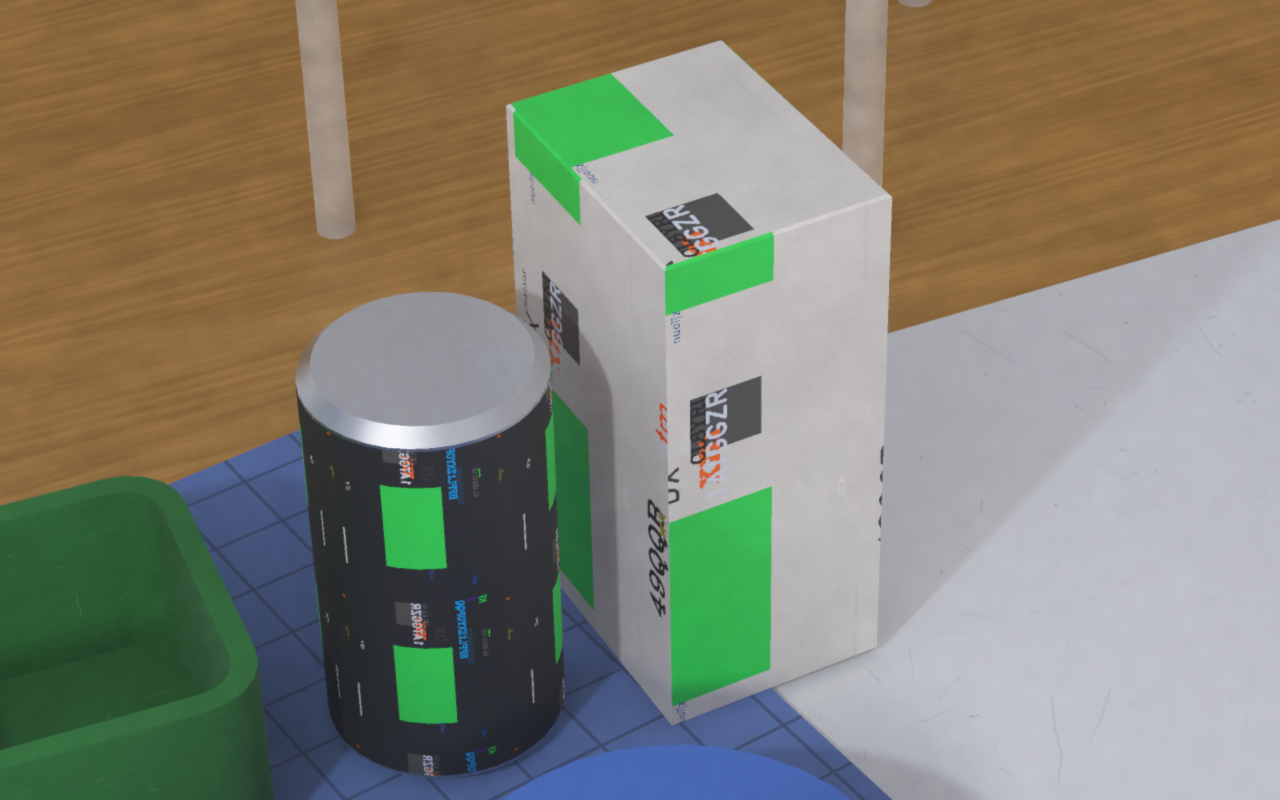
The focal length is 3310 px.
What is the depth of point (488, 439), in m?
0.835
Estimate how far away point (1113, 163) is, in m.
2.444
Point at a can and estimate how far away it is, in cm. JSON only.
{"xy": [434, 531], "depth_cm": 84.7}
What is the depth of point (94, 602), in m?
0.932
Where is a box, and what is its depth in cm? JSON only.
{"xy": [707, 371], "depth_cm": 85.1}
